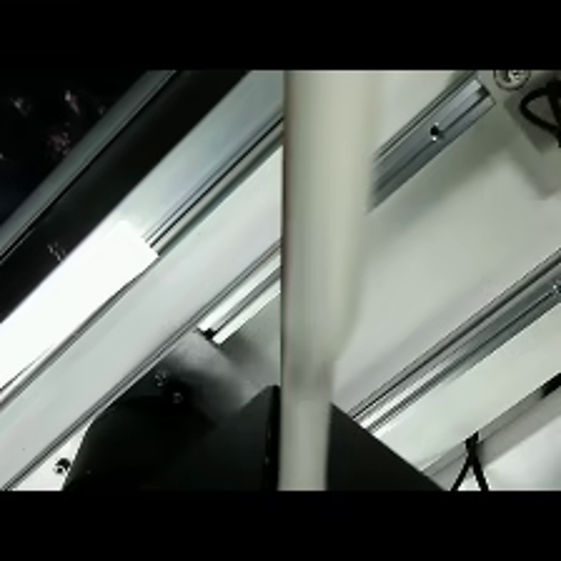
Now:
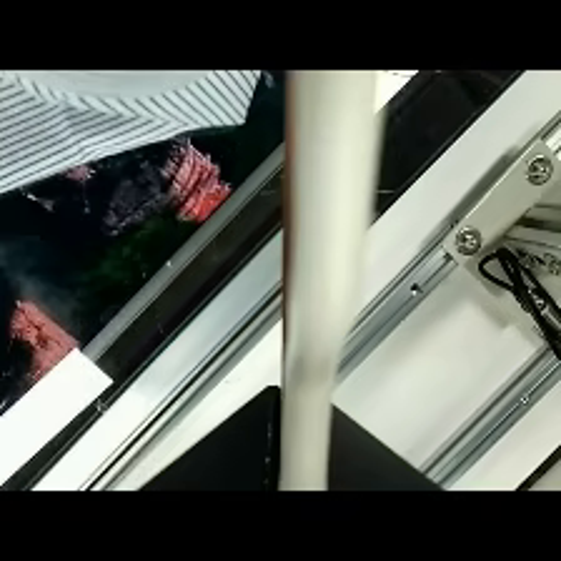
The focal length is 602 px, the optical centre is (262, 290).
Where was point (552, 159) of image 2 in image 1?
out of view
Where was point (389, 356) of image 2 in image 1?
[395, 219]
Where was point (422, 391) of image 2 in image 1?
[432, 265]
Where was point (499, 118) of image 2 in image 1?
out of view
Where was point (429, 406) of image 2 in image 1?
[439, 284]
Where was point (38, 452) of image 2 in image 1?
out of view
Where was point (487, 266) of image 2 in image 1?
[531, 105]
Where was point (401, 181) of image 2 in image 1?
out of view
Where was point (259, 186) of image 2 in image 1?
out of view
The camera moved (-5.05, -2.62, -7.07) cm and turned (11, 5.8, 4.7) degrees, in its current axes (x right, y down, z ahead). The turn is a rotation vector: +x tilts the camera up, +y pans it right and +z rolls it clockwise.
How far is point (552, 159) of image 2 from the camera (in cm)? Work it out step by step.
Same point in image 1: out of view, so can't triangulate
Estimated depth ≈ 40.1 cm
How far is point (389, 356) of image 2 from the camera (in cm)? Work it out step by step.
Same point in image 1: (395, 219)
Lens distortion: small
Without the rotation = (395, 219) rotated by (-11, -5.8, -4.7) degrees = (330, 327)
Parallax in x = 330 - 389 = -59 px
Pixels from centre = 330 - 262 = 68 px
Depth = (focal length * move right - pixels from centre * move ahead) / parallax = (602 * (-5.05) - 68 * (-7.07)) / (-59) = (-3040.1 - (-480.76)) / (-59) = -2559.34 / (-59) = 43.4 cm
